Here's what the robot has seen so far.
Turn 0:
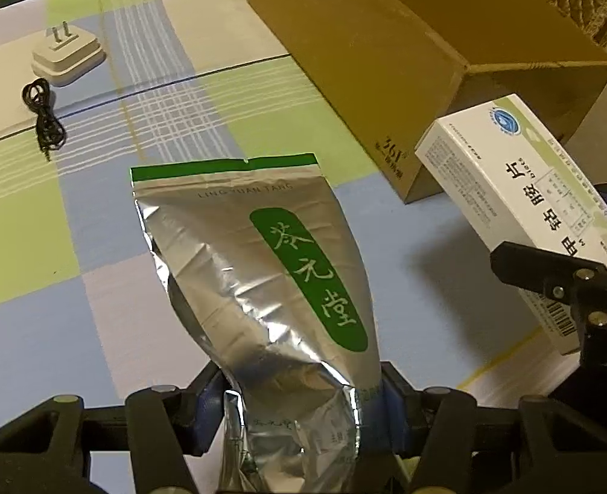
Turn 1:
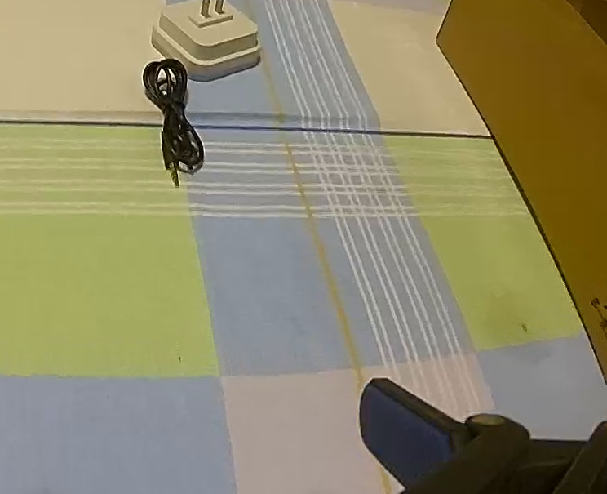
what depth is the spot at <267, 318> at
0.302 meters
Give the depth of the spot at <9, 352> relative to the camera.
0.248 meters
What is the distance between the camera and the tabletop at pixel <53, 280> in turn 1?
0.277 meters
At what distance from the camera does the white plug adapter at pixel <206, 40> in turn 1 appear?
0.385 meters
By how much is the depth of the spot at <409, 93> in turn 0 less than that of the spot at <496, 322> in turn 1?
0.058 meters
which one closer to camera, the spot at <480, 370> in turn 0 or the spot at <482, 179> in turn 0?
the spot at <482, 179> in turn 0
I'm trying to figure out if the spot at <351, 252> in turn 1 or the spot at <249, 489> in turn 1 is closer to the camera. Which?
the spot at <249, 489> in turn 1
